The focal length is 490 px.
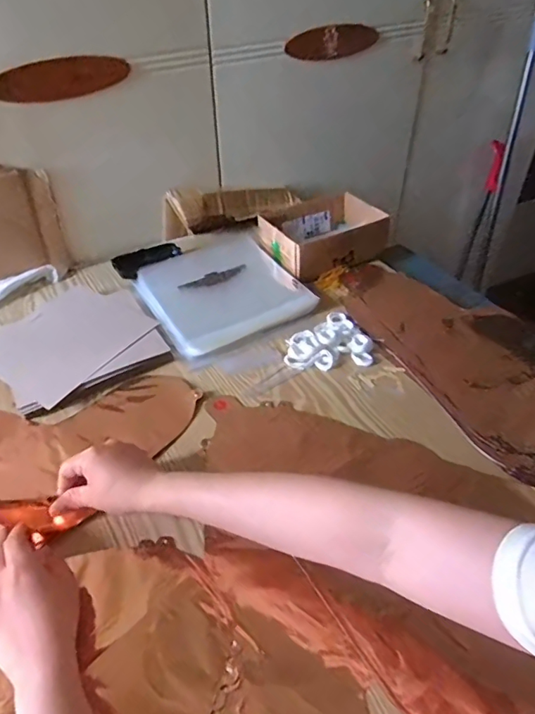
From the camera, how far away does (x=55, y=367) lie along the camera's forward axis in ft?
2.119

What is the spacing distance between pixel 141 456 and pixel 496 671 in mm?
357

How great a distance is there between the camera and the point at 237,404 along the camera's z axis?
615 mm

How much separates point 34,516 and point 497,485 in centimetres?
48.0

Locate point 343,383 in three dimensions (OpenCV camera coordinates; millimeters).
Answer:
(100, 34, 644)

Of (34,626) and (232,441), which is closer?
(34,626)

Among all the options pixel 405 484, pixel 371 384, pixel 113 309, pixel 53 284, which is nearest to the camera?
pixel 405 484

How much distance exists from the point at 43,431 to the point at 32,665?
0.908 ft

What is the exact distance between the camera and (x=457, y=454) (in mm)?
562

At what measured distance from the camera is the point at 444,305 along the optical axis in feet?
2.579

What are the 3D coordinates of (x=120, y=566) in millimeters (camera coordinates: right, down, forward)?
(-137, 195, 460)

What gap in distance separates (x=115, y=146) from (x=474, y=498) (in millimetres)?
724

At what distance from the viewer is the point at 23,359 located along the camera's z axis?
653 millimetres

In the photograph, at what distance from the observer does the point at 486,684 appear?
15.35 inches

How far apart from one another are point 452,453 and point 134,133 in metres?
0.675

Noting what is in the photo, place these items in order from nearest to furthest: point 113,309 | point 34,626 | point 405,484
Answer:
point 34,626
point 405,484
point 113,309

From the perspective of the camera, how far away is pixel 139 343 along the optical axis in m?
0.679

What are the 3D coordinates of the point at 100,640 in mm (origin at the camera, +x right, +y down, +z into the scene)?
(-144, 243, 424)

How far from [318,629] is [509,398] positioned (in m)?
0.453

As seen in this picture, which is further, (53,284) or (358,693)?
(53,284)

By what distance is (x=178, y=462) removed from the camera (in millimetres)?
552

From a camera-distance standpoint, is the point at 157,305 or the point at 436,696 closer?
the point at 436,696

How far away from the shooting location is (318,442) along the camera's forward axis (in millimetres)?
572
